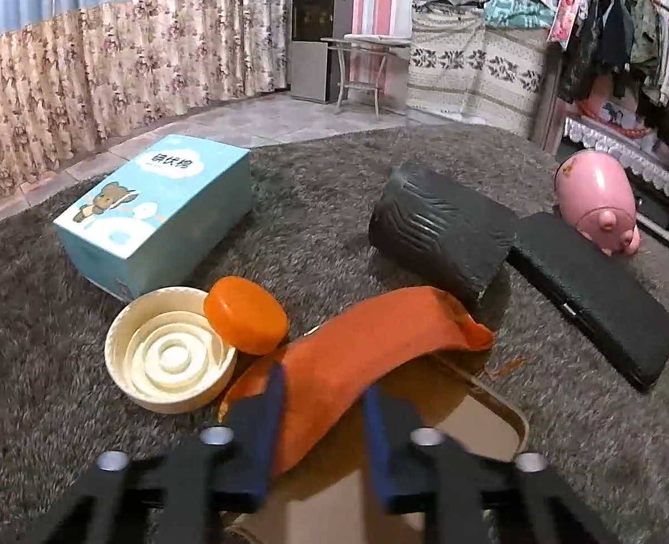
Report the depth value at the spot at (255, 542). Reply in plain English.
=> Approximately 9.1 cm.
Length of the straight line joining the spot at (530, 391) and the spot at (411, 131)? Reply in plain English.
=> Close to 29.3 cm.
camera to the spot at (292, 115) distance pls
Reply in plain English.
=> 211.8 cm or so.
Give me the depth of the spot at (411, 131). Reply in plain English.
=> Estimated at 34.7 cm.
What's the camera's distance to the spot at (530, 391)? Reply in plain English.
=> 14.3 cm.
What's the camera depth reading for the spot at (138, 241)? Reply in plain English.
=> Around 13.9 cm.
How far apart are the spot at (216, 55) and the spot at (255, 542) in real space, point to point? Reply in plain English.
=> Just about 264.8 cm.
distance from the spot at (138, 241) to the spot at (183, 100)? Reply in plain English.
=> Straight line: 242.1 cm.
